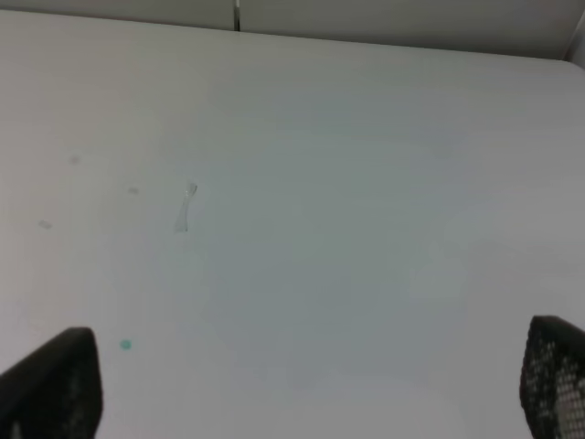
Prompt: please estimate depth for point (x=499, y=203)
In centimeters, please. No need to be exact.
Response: In this image, the depth of point (x=499, y=203) is roughly 51 centimeters.

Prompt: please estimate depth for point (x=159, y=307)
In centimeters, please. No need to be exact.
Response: In this image, the depth of point (x=159, y=307) is roughly 42 centimeters.

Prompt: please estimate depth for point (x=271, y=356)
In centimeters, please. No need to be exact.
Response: In this image, the depth of point (x=271, y=356) is roughly 40 centimeters.

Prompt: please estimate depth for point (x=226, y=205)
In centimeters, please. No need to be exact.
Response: In this image, the depth of point (x=226, y=205) is roughly 49 centimeters.

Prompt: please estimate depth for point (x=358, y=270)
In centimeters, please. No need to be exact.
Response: In this image, the depth of point (x=358, y=270) is roughly 45 centimeters.

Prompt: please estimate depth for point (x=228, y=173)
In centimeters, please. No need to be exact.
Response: In this image, the depth of point (x=228, y=173) is roughly 51 centimeters.

